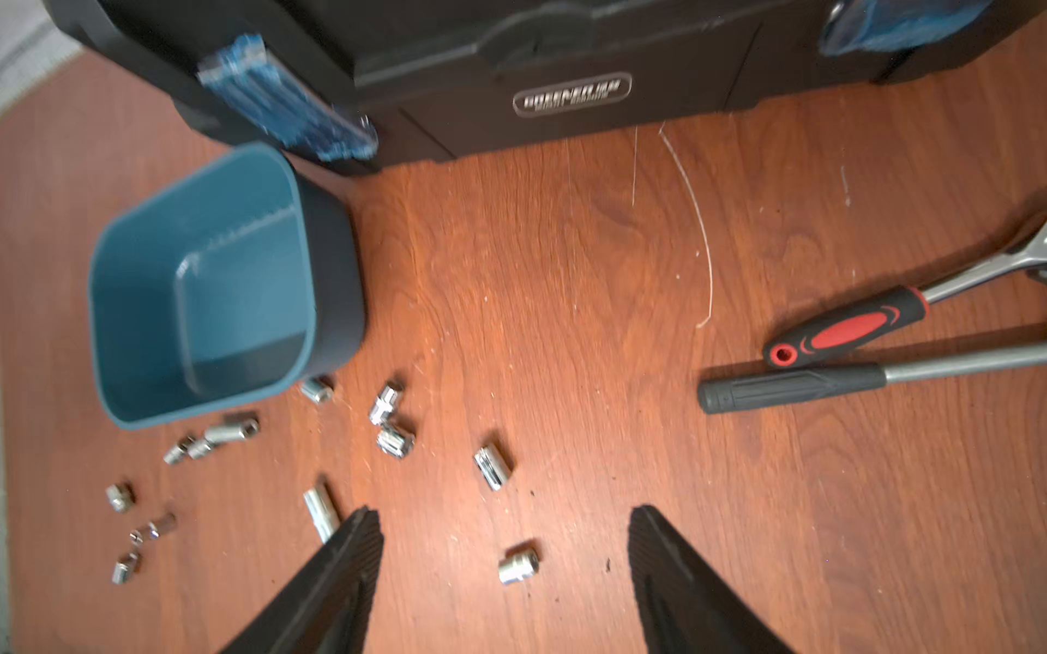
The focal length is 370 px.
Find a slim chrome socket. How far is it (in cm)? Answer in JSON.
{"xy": [318, 500], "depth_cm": 28.9}
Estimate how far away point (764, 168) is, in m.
0.20
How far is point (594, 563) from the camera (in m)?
0.23
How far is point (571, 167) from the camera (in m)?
0.24
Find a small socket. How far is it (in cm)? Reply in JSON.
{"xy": [394, 439], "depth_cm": 26.2}
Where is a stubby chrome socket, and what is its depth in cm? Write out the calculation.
Pixel: (387, 400)
Opposite edges: (375, 425), (395, 385)
Size in pixels = √((395 − 375)² + (425 − 385)²) = 45 px
Real size ≈ 3.2 cm
Depth = focal length × real size / size in pixels = 370 × 3.2 / 45 = 26.3 cm
